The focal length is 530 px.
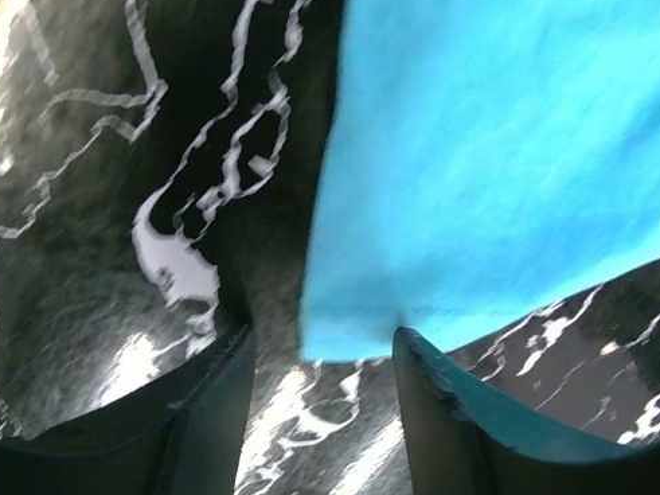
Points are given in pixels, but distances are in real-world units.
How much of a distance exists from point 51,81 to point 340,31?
2.33 inches

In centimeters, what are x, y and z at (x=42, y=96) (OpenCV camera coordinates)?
(-5.8, -3.0, 10.5)

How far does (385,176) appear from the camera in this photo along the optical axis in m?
0.131

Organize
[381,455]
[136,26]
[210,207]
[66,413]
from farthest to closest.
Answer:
1. [381,455]
2. [66,413]
3. [210,207]
4. [136,26]

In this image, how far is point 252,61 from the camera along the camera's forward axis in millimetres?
111

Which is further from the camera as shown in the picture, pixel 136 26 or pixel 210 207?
pixel 210 207

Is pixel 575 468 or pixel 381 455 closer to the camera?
pixel 575 468

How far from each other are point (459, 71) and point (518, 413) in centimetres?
7.6

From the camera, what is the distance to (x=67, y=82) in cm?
10.5

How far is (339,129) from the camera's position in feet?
0.402

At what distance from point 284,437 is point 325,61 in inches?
4.89

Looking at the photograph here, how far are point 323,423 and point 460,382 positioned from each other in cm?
8.9

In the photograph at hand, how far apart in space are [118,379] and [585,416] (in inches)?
7.21

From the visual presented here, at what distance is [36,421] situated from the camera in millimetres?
149

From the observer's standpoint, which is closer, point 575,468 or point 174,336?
point 575,468

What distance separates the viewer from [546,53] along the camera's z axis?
0.122 metres

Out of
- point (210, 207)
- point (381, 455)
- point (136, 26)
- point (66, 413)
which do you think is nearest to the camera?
point (136, 26)

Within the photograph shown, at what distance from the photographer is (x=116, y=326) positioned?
0.138 metres

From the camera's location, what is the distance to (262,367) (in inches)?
6.22

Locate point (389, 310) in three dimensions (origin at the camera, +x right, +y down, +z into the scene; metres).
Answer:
(0.017, 0.018, 0.154)

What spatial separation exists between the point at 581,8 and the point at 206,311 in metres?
0.116

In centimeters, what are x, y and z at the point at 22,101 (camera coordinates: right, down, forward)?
(-6.1, -2.9, 10.5)

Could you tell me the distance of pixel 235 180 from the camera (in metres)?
0.124
